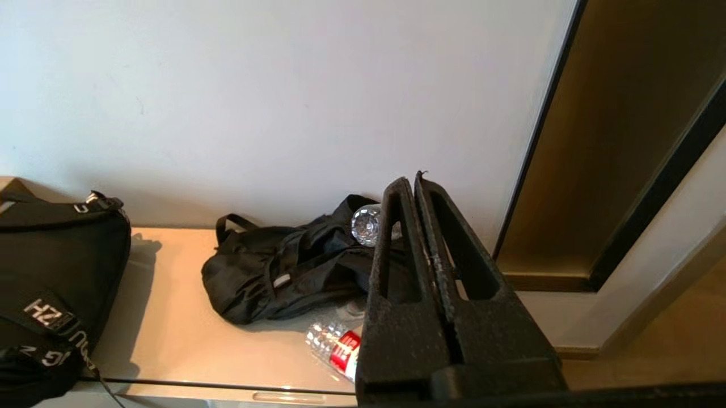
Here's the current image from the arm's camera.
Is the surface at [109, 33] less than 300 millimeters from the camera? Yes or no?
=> no
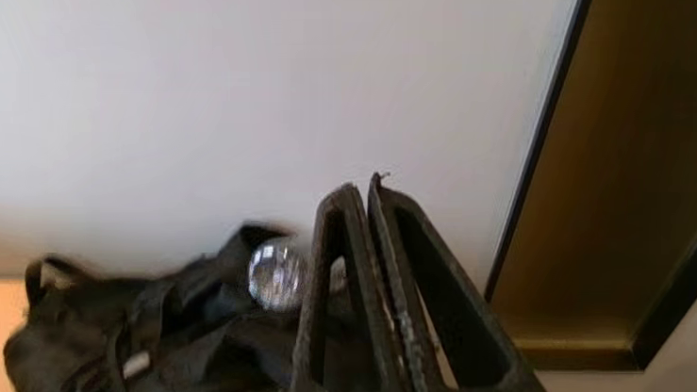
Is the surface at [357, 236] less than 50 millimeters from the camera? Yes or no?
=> no
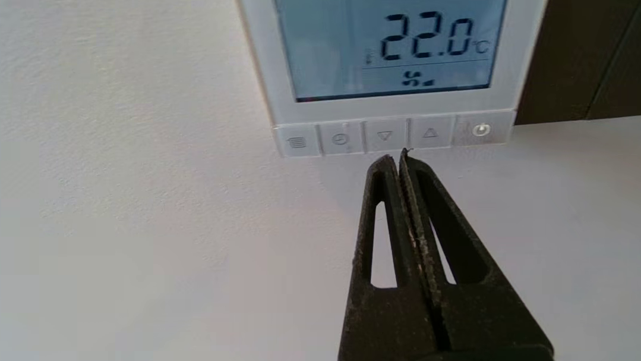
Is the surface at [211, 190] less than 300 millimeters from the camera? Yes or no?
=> yes
